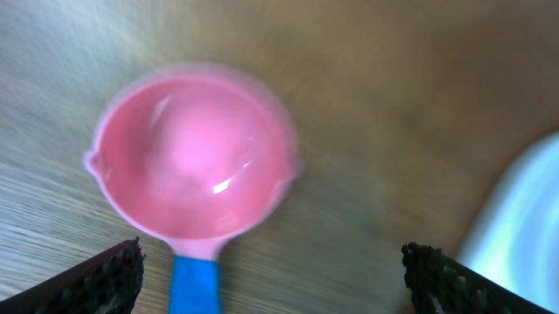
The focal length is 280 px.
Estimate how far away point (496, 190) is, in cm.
18.5
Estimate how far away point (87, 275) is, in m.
0.070
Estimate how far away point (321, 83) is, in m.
0.145
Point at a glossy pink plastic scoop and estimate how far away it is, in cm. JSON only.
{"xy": [193, 160], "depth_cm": 13.6}
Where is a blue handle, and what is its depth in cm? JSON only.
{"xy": [195, 278], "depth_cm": 12.4}
